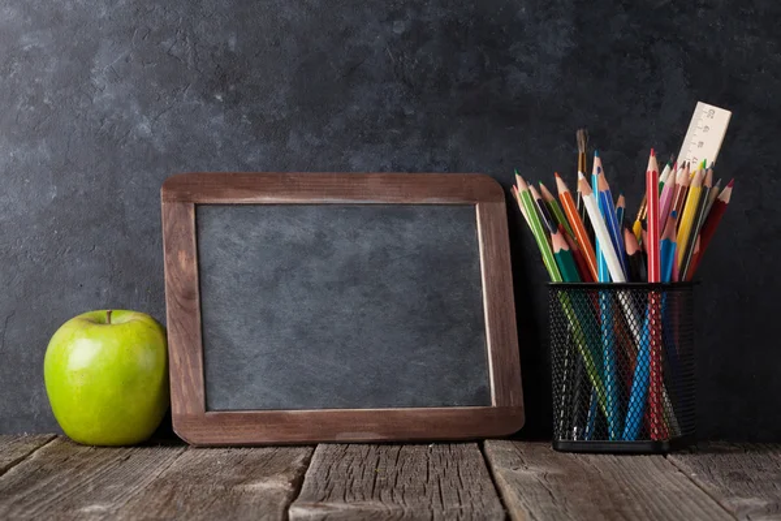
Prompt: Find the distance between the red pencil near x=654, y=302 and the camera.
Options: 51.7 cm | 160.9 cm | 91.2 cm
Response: 91.2 cm

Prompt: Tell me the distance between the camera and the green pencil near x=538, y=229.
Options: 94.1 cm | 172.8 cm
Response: 94.1 cm

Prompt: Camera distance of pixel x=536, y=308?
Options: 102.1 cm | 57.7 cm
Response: 102.1 cm

